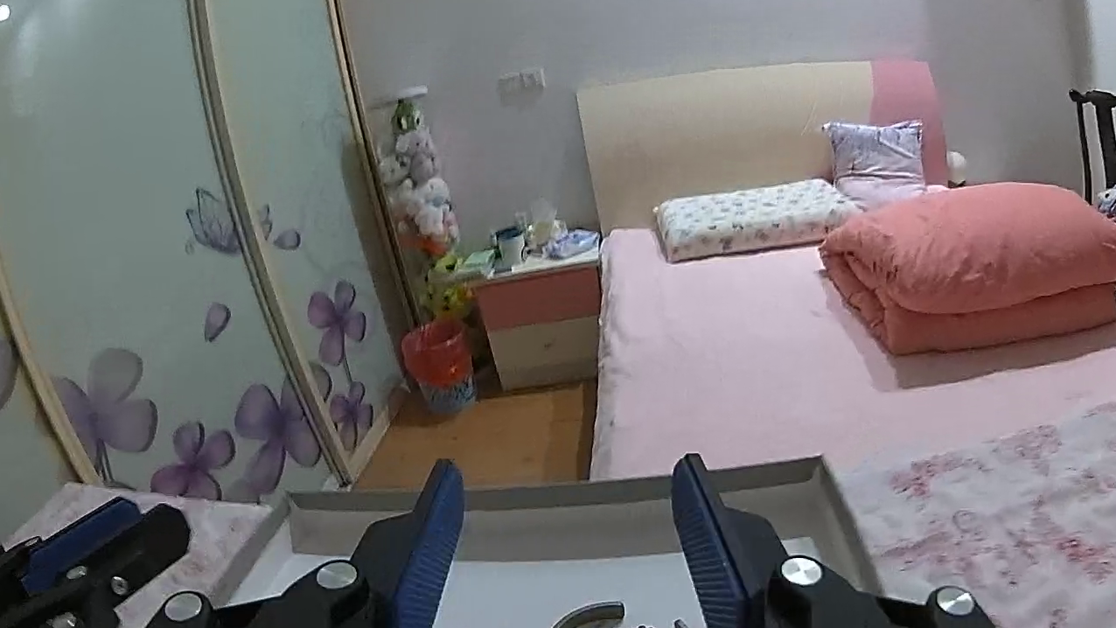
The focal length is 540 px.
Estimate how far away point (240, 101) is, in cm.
125.5
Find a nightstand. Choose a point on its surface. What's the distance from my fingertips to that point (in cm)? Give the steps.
Where the fingertips would meet: pixel (572, 483), depth ≈ 12.9 cm
Nightstand: pixel (541, 304), depth ≈ 186.3 cm
Forward = object depth − fingertip depth = 186.3 − 12.9 = 173.4 cm
Right of the fingertips ≈ -9.0 cm
Down from the fingertips ≈ -13.7 cm
Distance = √(forward² + right² + down²) = √(173.4² + (-9.0)² + (-13.7)²) = 174.2 cm
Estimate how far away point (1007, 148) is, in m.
1.707
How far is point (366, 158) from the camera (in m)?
1.998
